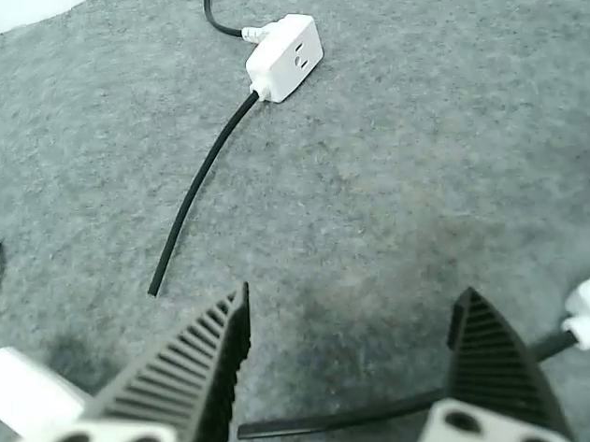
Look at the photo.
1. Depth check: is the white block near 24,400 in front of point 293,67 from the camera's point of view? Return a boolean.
True
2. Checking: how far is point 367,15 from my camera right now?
Estimated at 30.1 cm.
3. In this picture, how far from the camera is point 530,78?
Around 24.1 cm.
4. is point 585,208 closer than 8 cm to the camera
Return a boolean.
False
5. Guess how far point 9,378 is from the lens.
It's 16.5 cm away.
